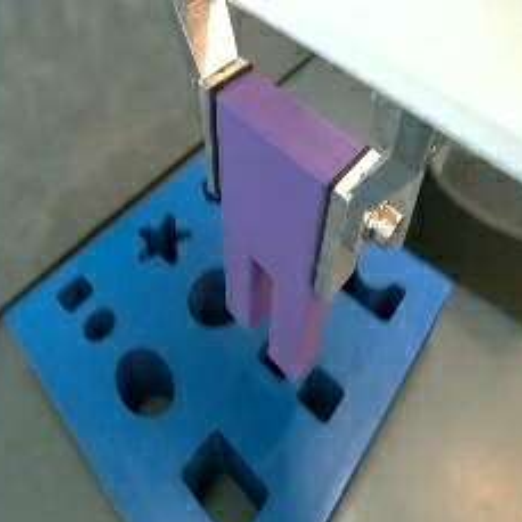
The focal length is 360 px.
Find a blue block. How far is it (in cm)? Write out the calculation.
Position in the image: (133, 327)
Edges: (39, 285), (361, 456)
Span in the image = √((361 - 39)² + (456 - 285)²) = 365 px
Physical span ≈ 24.2 cm
Depth = focal length × physical span / span in the image = 360 × 24.2 / 365 = 23.9 cm
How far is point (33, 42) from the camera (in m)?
0.34
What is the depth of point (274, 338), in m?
0.19
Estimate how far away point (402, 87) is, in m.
0.07
